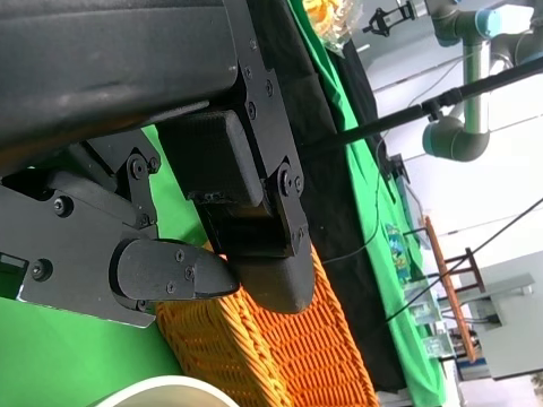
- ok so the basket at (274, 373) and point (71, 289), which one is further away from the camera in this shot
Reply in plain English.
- I think the basket at (274, 373).
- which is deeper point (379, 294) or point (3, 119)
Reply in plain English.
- My answer is point (379, 294).
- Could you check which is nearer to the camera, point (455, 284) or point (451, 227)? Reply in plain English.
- That's point (455, 284).
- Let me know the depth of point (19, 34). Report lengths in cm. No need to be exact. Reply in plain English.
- It's roughly 6 centimeters from the lens.
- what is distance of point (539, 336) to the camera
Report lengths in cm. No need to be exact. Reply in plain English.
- Estimated at 133 centimeters.
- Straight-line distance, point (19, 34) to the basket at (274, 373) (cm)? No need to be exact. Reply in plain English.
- About 27 centimeters apart.
